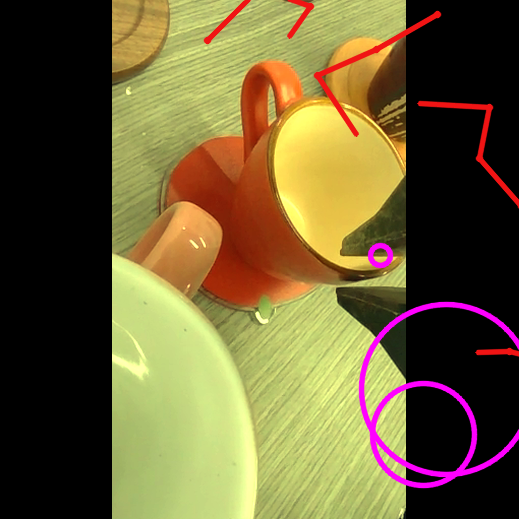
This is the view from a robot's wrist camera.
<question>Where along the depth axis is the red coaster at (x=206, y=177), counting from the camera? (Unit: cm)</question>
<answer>around 18.2 cm</answer>
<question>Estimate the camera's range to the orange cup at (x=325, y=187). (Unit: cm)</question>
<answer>around 15.7 cm</answer>
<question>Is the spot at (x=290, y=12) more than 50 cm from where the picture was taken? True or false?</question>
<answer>false</answer>
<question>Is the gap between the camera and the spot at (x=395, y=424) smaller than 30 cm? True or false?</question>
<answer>true</answer>
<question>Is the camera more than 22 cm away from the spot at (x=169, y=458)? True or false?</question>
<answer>false</answer>
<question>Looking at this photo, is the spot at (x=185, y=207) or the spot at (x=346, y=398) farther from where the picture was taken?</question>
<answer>the spot at (x=346, y=398)</answer>
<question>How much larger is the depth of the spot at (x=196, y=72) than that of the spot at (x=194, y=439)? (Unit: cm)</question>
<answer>around 11.7 cm</answer>
